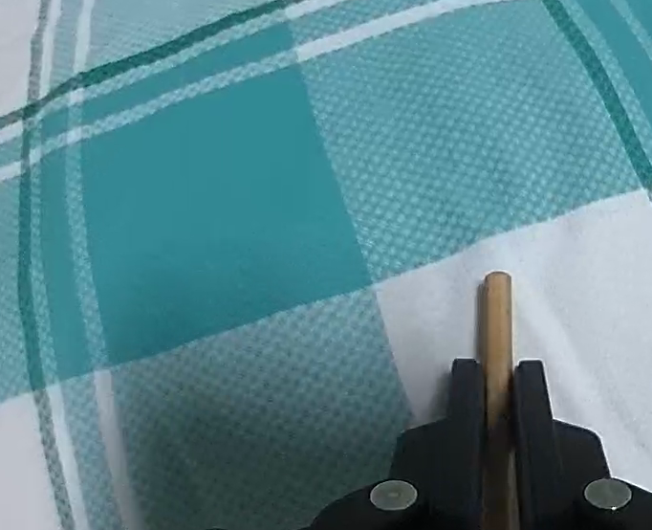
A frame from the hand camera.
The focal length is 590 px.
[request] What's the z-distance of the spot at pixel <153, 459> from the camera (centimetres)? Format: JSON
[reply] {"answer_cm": 13.4}
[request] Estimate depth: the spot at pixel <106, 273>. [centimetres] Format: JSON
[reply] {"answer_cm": 15.3}
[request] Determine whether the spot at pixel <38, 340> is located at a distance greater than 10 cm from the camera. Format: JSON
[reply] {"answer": true}
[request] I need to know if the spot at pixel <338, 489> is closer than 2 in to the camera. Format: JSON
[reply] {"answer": false}
